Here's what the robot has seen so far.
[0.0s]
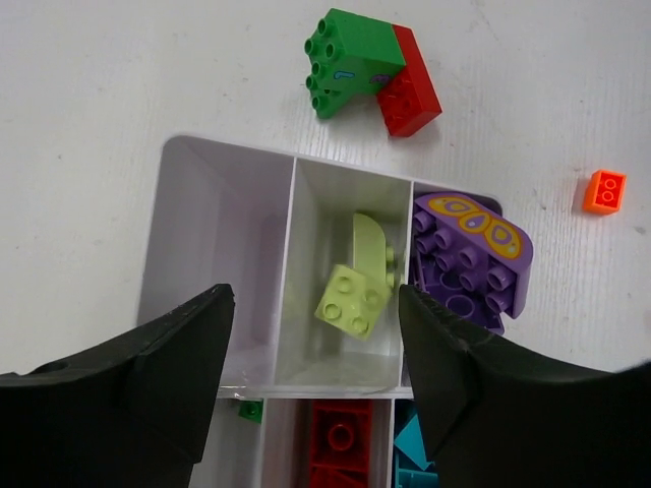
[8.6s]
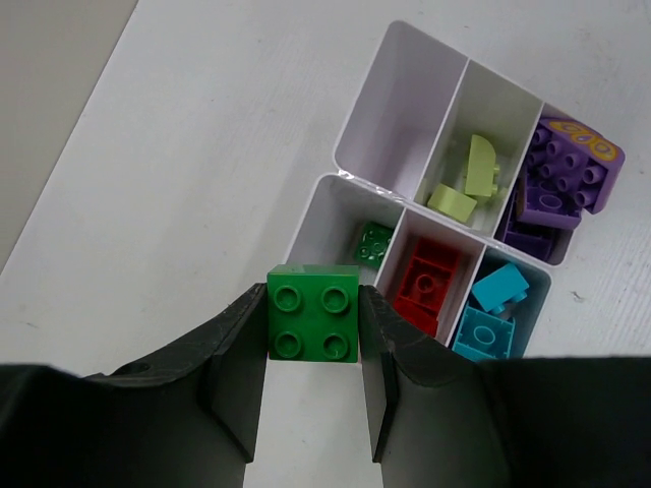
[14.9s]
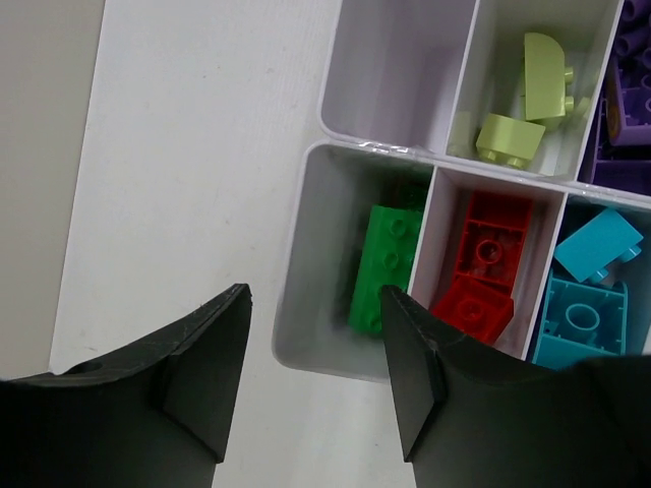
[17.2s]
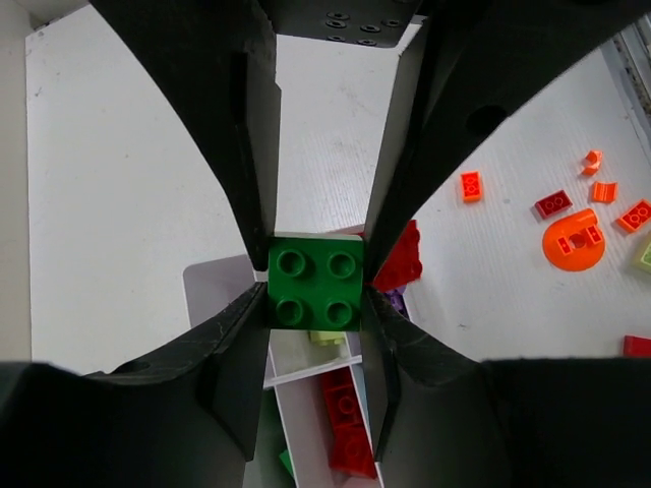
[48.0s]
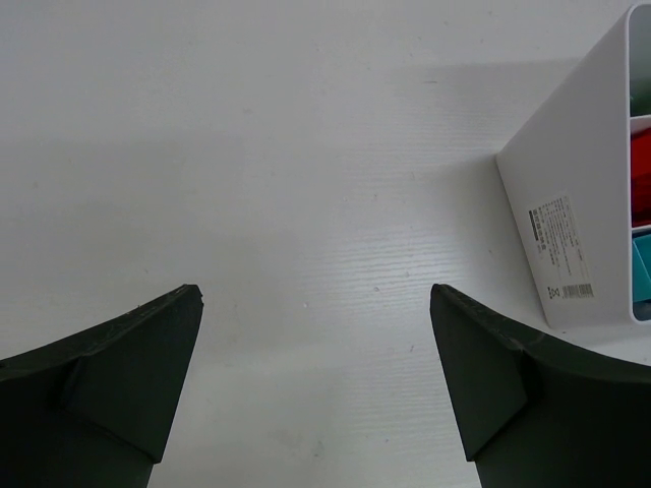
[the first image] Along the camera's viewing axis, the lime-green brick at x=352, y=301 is 23cm out.
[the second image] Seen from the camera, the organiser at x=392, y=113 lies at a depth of 29cm.
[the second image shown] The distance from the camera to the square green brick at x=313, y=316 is 14cm.
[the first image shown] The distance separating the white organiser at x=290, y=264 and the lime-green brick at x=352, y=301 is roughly 7cm.
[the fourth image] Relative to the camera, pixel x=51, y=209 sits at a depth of 53cm.
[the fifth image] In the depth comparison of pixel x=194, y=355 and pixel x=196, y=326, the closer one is pixel x=196, y=326.
